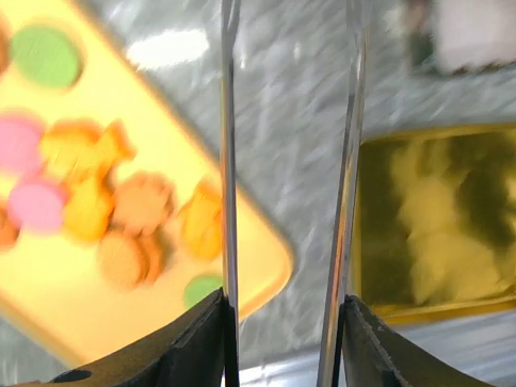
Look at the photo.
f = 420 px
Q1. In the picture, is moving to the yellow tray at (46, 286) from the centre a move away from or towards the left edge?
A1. Towards

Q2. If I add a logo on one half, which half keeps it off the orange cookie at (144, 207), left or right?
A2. Right

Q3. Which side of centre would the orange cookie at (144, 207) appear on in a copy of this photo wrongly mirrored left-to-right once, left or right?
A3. Right

